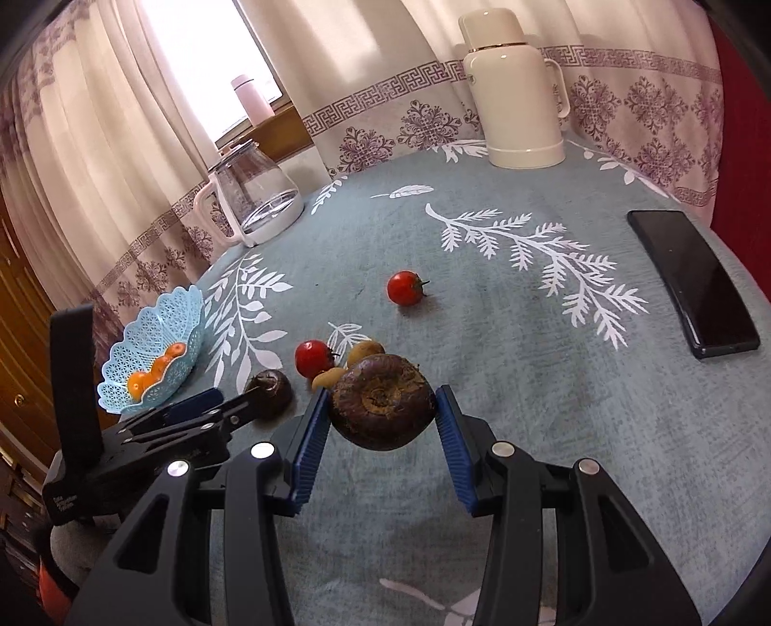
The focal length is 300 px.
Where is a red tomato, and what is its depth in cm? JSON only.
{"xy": [314, 357], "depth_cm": 21.1}
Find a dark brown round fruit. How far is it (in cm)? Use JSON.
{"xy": [384, 403], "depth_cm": 10.6}
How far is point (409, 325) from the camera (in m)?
0.223
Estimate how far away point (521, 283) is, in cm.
20.5
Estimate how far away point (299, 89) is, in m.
0.467
